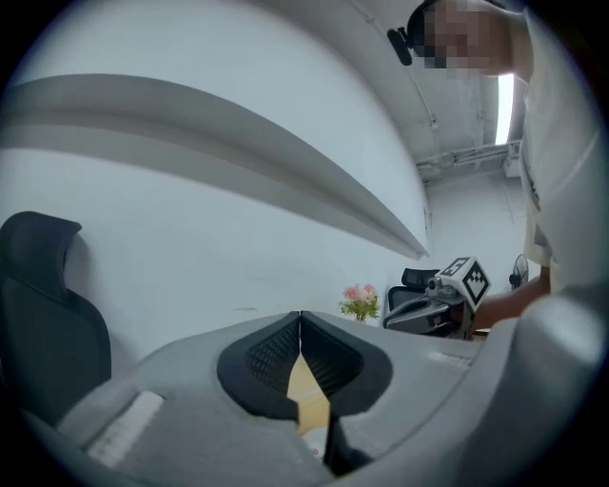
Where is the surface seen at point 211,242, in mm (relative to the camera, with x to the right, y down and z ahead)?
(-255, 0, 357)

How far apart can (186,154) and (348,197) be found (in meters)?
0.671

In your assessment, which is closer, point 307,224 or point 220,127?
point 220,127

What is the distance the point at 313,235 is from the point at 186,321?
20.57 inches

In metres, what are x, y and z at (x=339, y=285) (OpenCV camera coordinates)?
(0.173, 0.216, 0.678)

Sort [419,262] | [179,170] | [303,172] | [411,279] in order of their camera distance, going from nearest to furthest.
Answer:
1. [179,170]
2. [303,172]
3. [411,279]
4. [419,262]

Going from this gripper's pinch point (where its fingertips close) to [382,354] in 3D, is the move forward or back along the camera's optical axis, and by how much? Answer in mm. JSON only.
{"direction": "back", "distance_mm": 62}

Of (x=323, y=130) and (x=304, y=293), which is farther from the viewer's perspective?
(x=304, y=293)

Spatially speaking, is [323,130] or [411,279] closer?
[323,130]

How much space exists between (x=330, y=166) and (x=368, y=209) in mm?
435

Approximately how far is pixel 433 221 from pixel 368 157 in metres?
3.111

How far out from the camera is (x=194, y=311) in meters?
0.312

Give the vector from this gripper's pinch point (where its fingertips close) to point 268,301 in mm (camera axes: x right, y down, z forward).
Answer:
(-126, 144, 342)

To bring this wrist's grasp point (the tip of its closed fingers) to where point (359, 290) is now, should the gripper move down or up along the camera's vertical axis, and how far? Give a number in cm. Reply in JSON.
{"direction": "down", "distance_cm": 11.6}

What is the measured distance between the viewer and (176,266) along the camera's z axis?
11.62 inches

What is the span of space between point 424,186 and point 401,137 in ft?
6.054

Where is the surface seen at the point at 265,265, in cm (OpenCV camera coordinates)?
(-12.4, 7.7, 45.4)

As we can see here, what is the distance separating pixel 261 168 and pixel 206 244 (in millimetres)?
305

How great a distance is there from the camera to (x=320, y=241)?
0.610 m

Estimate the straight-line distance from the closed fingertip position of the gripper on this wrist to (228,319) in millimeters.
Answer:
388

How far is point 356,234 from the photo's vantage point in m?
0.793

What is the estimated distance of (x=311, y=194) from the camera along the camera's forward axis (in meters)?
0.592

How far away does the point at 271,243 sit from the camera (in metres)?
0.472

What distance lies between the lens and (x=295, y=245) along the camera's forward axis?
0.530 m

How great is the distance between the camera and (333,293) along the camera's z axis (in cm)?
65.1

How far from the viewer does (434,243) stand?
244.3 cm

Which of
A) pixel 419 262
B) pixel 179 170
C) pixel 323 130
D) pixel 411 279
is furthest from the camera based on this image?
pixel 419 262
